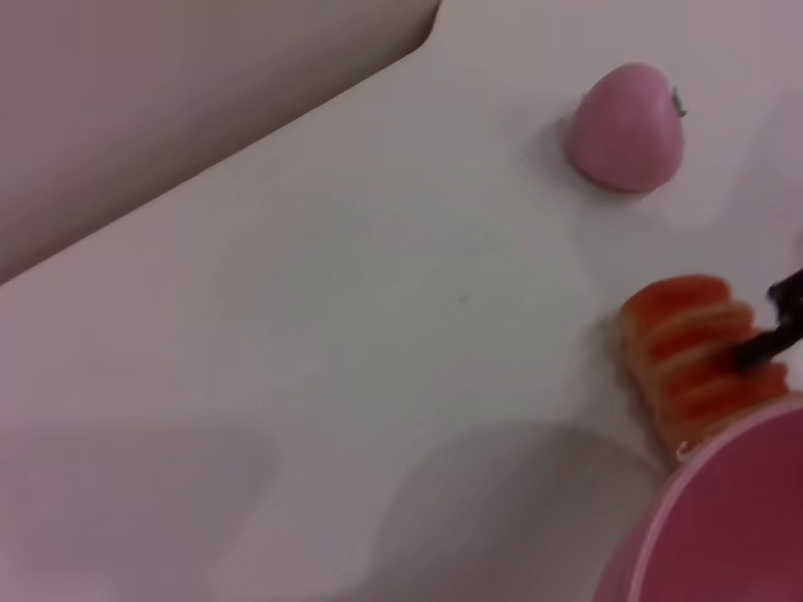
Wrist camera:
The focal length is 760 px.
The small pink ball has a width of 0.06 metres.
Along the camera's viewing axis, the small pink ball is 0.39 metres out.
